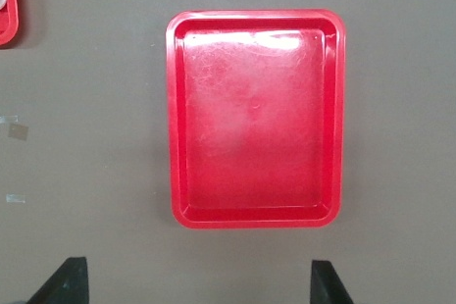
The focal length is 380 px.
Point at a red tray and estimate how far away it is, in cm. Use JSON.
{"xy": [255, 76], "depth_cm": 59.2}
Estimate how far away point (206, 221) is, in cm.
59.7
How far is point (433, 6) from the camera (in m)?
0.577
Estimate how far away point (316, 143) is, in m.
0.606
